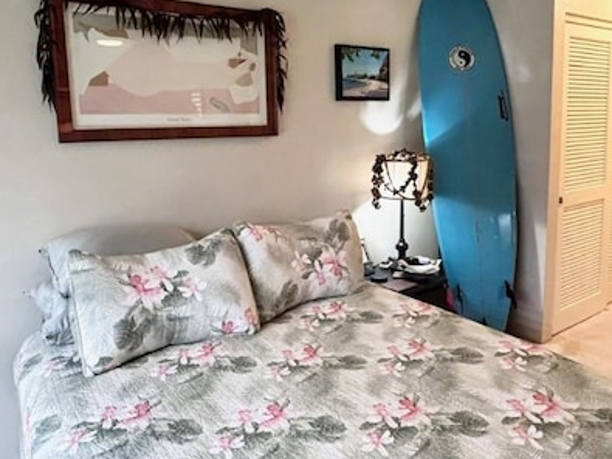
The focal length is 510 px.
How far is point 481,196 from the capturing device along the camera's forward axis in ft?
9.92

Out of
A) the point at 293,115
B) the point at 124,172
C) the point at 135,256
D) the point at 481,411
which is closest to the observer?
the point at 481,411

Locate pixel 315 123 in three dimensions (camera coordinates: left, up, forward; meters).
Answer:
(-0.05, 0.58, 2.72)

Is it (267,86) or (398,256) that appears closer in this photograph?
(267,86)

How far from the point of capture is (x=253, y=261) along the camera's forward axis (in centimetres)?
208

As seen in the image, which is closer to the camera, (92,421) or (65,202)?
(92,421)

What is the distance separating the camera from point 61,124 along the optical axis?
203 centimetres

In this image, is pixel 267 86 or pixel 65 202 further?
pixel 267 86

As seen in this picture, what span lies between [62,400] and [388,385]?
93 centimetres

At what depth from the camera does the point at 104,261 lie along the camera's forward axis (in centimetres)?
181

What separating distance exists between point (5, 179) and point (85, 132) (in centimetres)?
34

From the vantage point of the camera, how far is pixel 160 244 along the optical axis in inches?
84.0

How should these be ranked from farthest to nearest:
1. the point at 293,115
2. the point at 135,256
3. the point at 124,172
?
the point at 293,115, the point at 124,172, the point at 135,256

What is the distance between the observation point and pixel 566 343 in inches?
119

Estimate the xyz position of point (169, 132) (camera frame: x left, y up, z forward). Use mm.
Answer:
(606, 436, 2276)

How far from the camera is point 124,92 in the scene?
215 centimetres

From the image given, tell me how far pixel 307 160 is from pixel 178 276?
3.65 ft

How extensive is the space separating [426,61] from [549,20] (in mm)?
696

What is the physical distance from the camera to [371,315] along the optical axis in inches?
80.4

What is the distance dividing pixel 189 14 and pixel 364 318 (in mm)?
1512

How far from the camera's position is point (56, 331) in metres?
1.87

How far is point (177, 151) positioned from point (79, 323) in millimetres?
914

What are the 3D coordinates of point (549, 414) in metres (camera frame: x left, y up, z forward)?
(-0.62, -0.46, 1.31)
